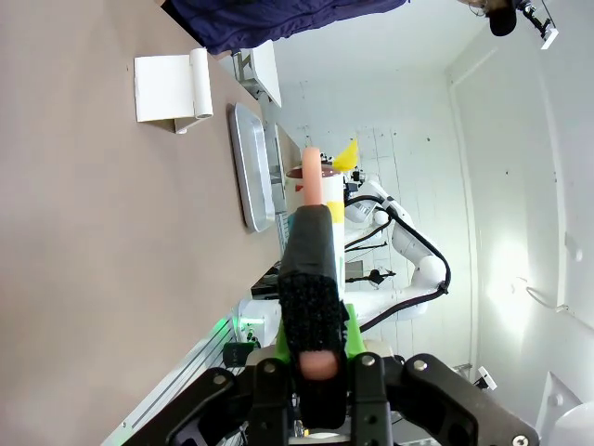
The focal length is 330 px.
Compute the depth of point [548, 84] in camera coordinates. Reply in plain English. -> The camera is separated from point [548, 84] by 1.777 meters.
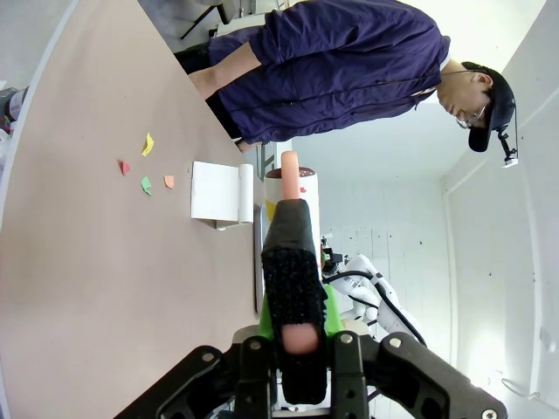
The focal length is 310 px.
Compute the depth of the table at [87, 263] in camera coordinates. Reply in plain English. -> The camera is separated from the table at [87, 263] by 0.272 meters.
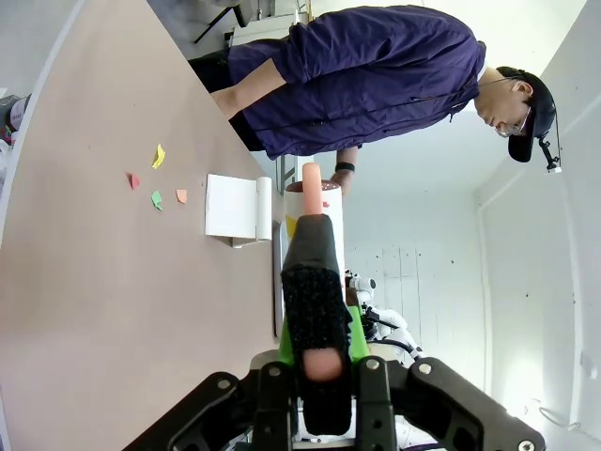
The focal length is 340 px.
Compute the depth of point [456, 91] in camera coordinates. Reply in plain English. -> The camera is separated from point [456, 91] by 0.759 meters.
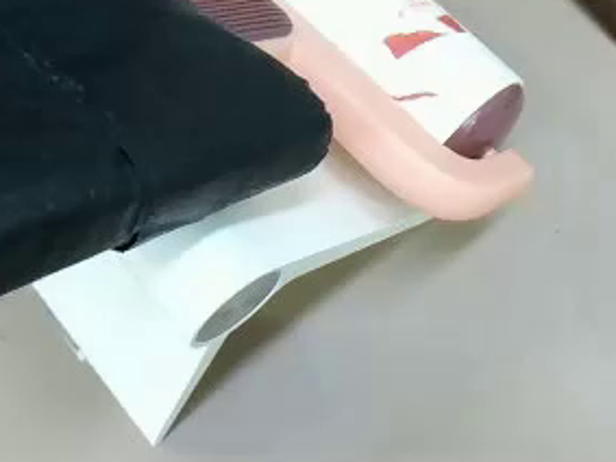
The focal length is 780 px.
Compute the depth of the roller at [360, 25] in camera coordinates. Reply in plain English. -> The camera is separated from the roller at [360, 25] by 0.186 meters.
